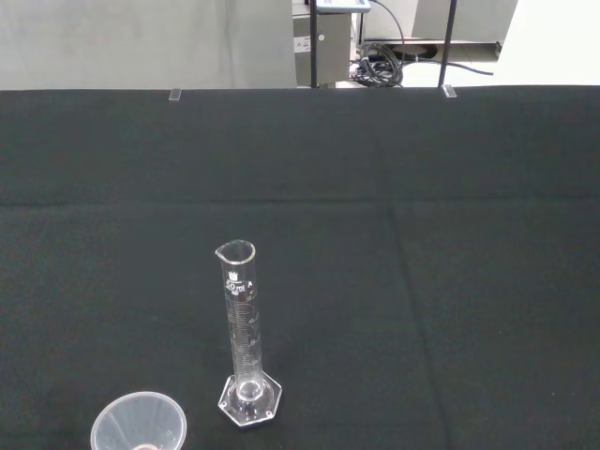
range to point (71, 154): 89 cm
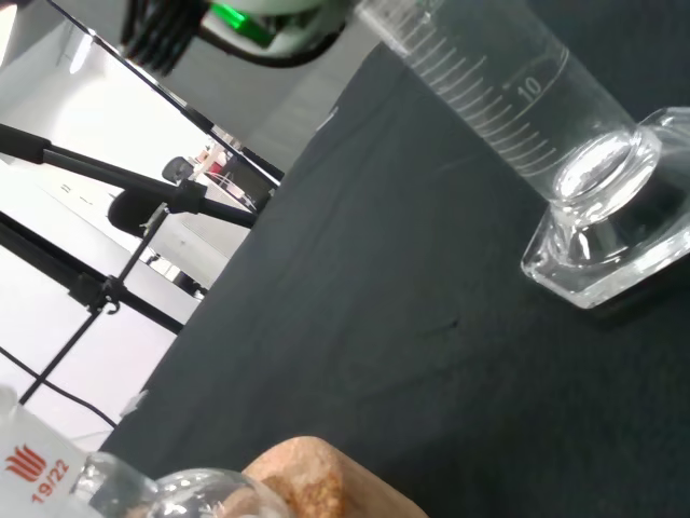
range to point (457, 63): 14 cm
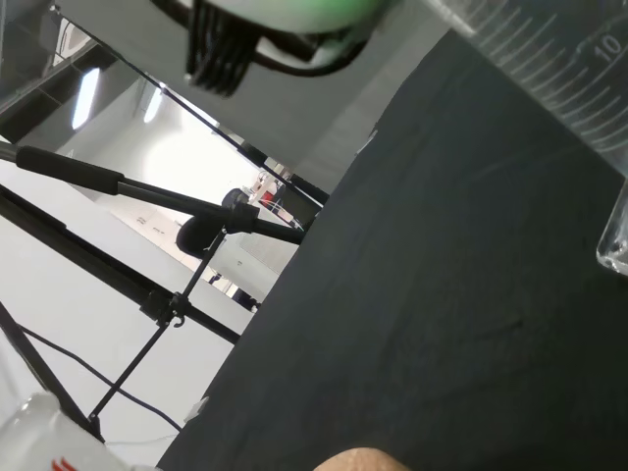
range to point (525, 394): 15 cm
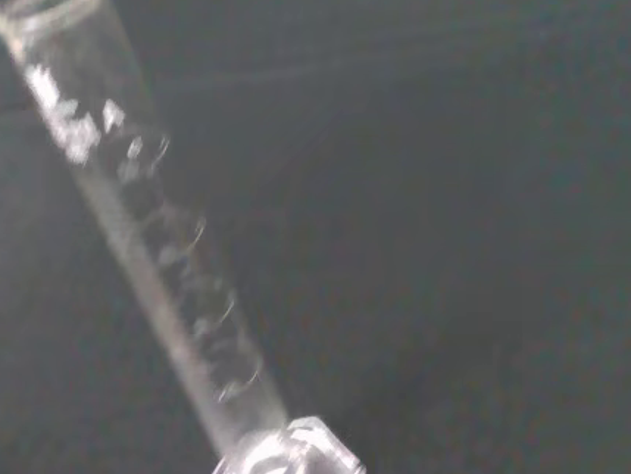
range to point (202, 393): 28 cm
